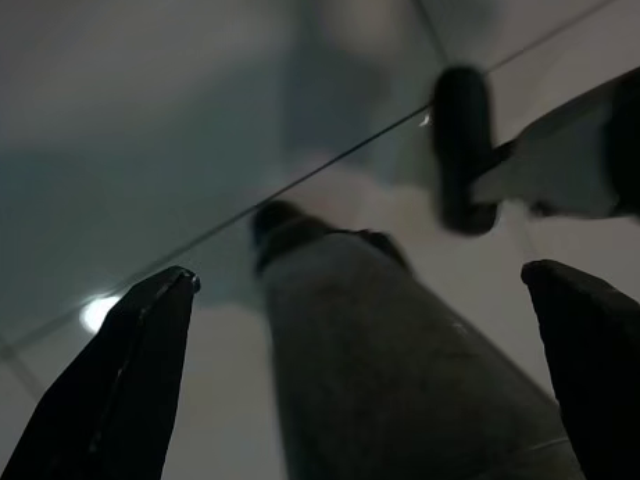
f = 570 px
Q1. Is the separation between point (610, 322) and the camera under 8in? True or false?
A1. true

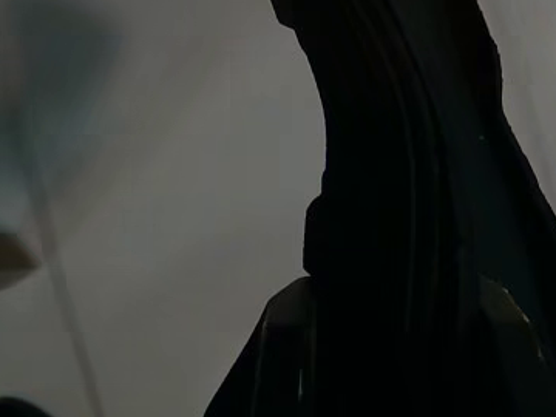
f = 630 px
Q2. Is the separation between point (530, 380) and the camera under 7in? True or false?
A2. true

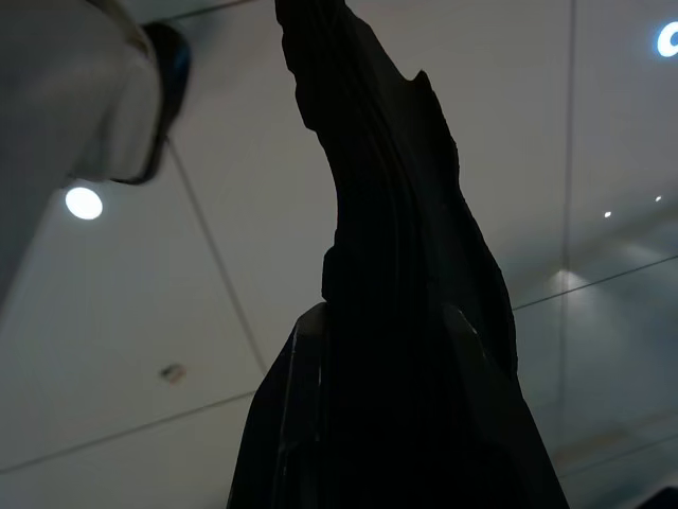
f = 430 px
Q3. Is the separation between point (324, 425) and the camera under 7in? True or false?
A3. true

